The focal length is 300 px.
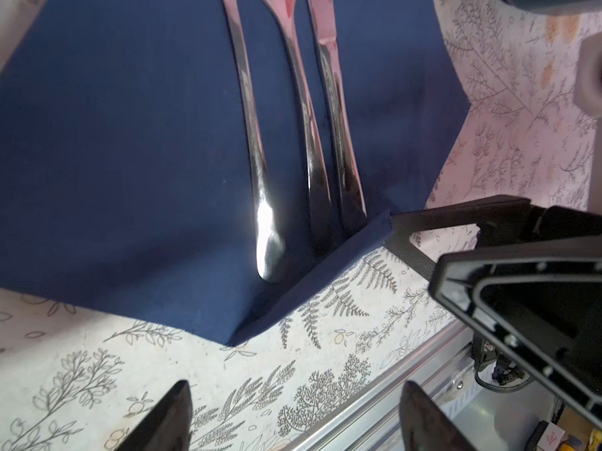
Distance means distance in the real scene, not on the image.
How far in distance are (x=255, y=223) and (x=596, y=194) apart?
0.542ft

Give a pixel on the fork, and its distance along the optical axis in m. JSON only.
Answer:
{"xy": [299, 93], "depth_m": 0.137}

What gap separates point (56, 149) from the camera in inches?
3.71

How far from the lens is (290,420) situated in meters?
0.194

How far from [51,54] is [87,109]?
0.052 feet

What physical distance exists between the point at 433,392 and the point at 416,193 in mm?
204

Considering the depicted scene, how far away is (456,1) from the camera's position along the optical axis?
0.187 meters

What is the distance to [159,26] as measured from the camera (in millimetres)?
102

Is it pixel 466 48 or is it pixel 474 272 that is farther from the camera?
pixel 466 48

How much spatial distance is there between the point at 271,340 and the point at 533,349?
0.384 ft

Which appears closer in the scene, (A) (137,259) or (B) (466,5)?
(A) (137,259)

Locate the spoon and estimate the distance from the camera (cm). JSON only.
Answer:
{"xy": [247, 117], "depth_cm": 12.6}

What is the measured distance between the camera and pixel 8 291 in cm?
9.9

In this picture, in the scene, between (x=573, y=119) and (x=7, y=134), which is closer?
(x=7, y=134)

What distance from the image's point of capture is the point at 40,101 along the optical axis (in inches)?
3.52

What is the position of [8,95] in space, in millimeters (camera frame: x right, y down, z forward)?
(-84, -35, 86)

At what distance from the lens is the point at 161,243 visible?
4.71 inches

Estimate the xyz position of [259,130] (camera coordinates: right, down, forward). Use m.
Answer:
(-0.018, -0.038, 0.131)

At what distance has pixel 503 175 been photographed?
28.0 centimetres

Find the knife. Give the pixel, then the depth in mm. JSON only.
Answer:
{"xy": [327, 56], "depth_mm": 140}
